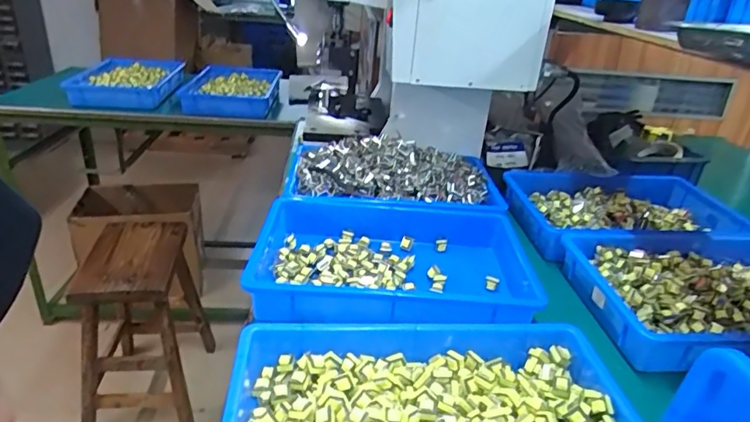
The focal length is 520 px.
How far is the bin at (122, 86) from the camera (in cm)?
153.5
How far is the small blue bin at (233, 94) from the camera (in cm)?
156.7
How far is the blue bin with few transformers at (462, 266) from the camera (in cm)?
73.1
